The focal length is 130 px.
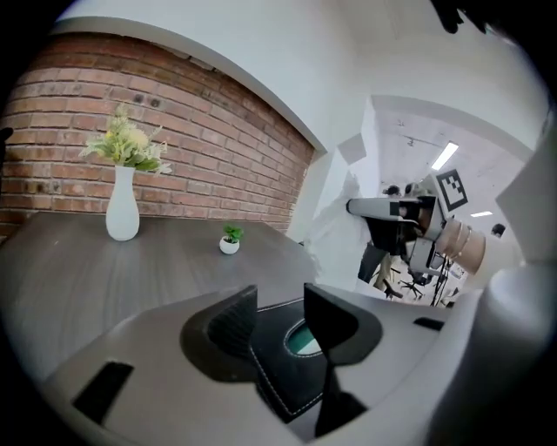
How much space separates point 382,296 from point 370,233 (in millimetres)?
440

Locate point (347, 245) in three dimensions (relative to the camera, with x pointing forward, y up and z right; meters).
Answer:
(0.182, -0.034, 0.101)

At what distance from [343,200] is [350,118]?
111.5 centimetres

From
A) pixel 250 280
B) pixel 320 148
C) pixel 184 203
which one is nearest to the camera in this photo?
pixel 250 280

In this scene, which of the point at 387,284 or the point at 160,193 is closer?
the point at 160,193

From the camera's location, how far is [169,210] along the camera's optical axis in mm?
476

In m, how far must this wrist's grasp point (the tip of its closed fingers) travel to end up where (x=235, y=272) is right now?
0.28

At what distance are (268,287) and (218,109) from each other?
2.404 feet

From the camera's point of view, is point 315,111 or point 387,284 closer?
point 387,284

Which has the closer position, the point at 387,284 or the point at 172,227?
the point at 172,227

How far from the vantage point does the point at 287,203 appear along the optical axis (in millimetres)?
1060

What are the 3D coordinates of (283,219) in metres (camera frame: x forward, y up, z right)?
(1.092, 0.030, 0.029)

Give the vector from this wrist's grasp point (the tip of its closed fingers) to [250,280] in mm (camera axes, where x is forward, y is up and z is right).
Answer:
(219, -99, -86)

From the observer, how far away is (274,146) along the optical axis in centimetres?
75.3

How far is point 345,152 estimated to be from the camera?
1.01m

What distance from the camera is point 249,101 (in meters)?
0.52

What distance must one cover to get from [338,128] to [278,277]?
115.9cm

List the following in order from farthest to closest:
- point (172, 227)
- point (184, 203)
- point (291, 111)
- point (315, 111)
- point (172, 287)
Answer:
1. point (315, 111)
2. point (291, 111)
3. point (184, 203)
4. point (172, 227)
5. point (172, 287)

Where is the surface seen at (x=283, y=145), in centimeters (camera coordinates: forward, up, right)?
(79.4, 51.3, 2.3)

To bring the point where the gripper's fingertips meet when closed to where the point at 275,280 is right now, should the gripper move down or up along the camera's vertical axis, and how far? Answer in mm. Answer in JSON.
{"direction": "down", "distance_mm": 114}

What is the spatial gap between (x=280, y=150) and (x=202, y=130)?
0.49 metres

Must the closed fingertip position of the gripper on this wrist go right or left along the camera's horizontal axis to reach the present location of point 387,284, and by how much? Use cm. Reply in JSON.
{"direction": "right", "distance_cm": 60.9}

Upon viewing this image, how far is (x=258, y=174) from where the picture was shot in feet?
2.49

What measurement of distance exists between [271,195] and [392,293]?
0.95m

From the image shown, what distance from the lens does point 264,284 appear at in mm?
331

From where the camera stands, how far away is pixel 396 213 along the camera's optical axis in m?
0.14

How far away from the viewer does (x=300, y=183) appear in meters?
1.08
